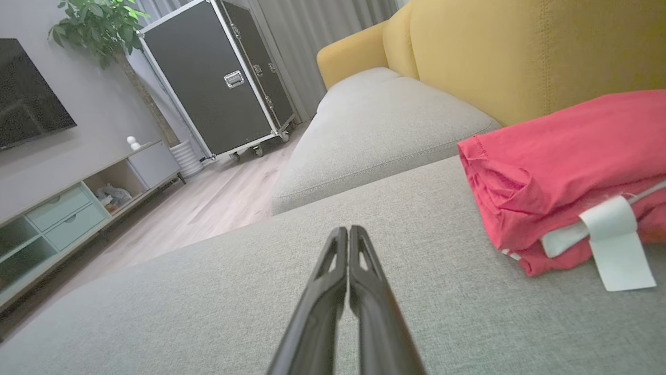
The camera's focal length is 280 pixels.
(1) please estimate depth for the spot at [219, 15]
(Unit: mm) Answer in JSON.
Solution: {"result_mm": 2328}
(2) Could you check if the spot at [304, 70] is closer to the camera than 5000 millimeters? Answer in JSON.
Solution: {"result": true}
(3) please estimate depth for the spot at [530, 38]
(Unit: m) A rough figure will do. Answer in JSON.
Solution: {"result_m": 0.48}
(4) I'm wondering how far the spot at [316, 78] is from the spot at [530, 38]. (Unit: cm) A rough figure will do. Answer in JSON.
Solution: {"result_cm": 328}
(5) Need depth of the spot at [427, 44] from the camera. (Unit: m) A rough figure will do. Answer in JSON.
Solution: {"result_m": 1.14}
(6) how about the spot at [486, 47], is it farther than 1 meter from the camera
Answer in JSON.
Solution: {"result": false}
